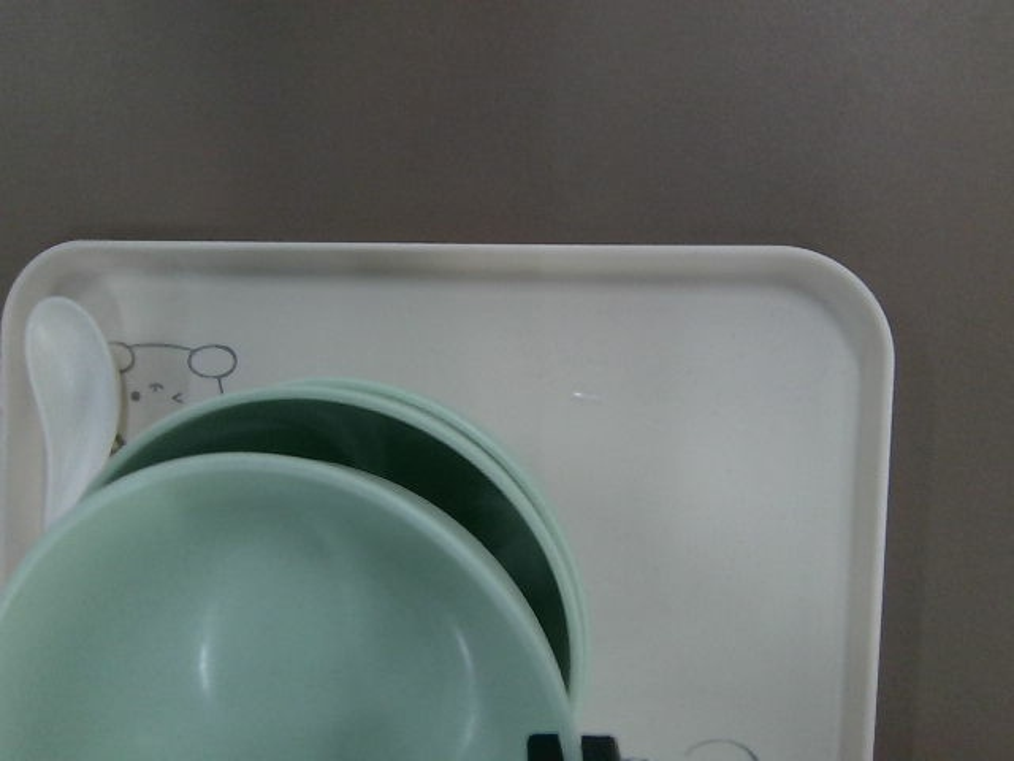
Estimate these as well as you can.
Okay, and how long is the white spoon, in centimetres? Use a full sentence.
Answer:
In real life, the white spoon is about 6.7 centimeters long.
